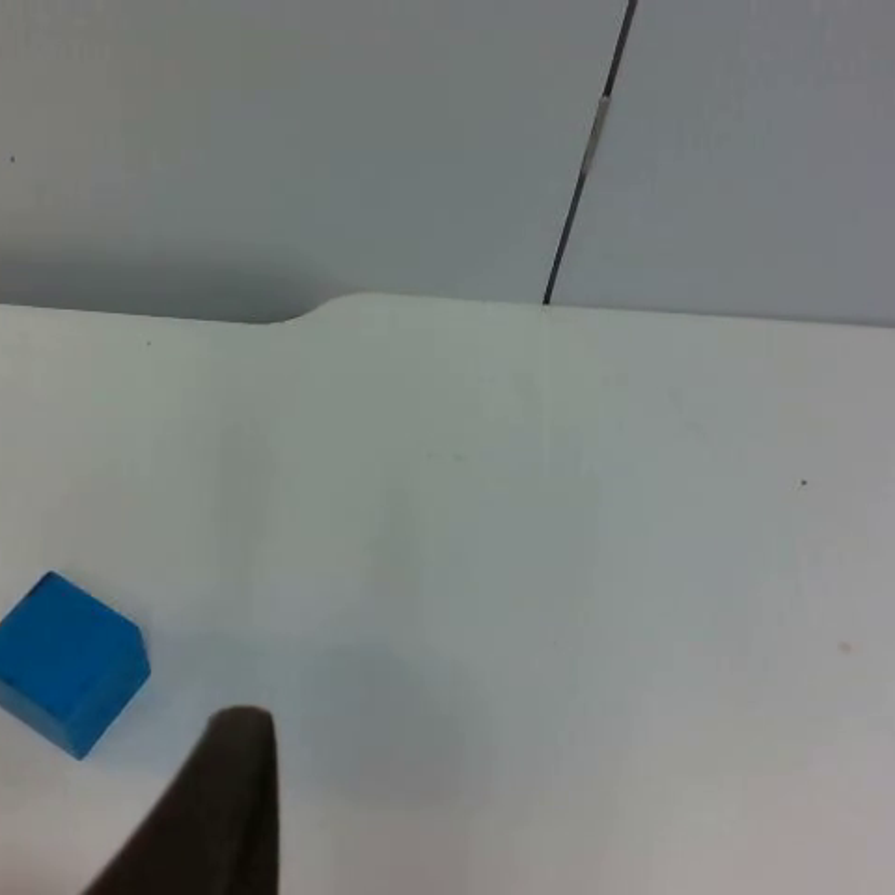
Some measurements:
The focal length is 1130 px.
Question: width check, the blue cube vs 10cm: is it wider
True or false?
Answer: False.

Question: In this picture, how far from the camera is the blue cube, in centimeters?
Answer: 46.7cm.

